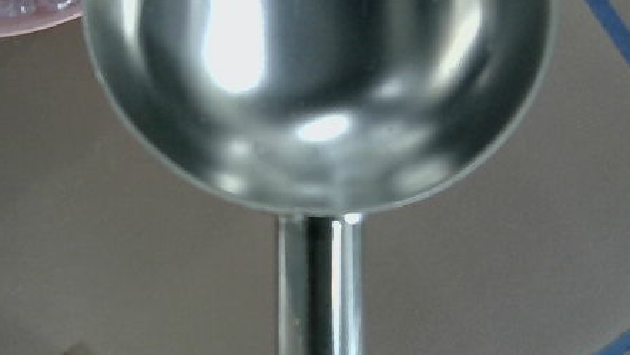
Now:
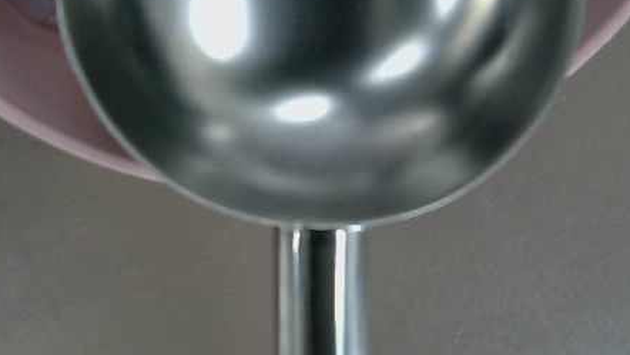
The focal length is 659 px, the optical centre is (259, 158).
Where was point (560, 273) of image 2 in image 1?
hidden
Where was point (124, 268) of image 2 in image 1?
[28, 182]
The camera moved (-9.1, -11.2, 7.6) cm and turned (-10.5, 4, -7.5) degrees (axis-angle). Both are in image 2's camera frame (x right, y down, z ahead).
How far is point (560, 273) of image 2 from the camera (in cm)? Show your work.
Match in image 1: hidden, so can't triangulate
Estimated depth ≈ 27.4 cm
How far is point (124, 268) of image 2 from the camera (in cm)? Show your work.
Match in image 1: (28, 182)
Lens distortion: small
With the camera's turn undone = (28, 182) rotated by (10.5, -4, 7.5) degrees = (-22, 25)
Shift in y = 25 - 268 = -243 px
Pixels from centre = 25 - 158 = -133 px
Depth = (focal length * move down - pixels from centre * move ahead) / shift = (659 * (-11.2) - (-133) * 7.6) / (-243) = (-7380.8 - (-1010.8)) / (-243) = -6370 / (-243) = 26.2 cm
